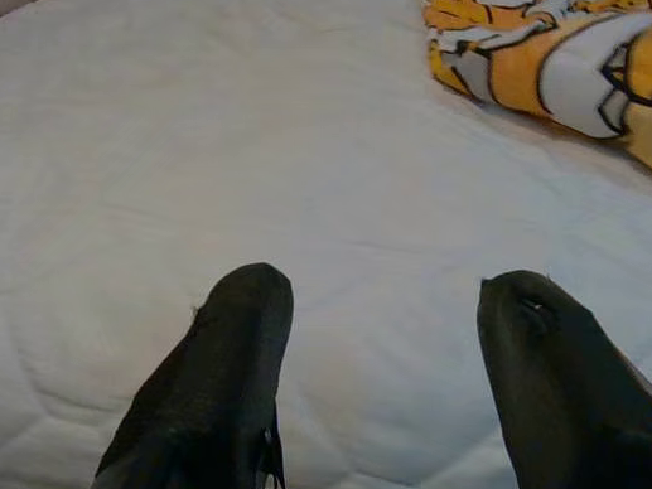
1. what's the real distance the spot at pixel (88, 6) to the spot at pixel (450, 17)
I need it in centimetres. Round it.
About 61cm, straight-line.
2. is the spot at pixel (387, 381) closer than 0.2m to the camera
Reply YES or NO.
NO
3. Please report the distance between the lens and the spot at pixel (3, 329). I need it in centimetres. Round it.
Estimated at 33cm.
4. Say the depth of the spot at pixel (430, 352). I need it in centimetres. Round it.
Around 30cm.
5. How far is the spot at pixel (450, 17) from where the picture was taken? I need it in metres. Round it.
That's 0.67m.
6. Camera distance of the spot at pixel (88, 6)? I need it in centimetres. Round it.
Depth: 88cm.
